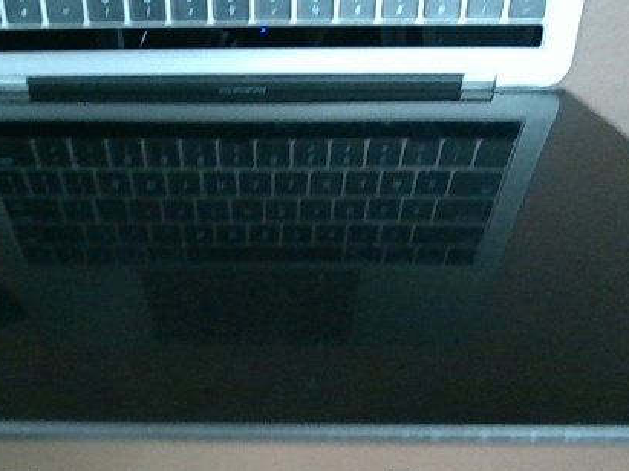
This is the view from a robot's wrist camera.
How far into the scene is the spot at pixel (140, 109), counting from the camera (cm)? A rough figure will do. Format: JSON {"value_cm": 26}
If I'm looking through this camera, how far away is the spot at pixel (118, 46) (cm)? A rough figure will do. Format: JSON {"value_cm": 27}
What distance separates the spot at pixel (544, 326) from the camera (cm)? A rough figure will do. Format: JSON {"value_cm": 14}
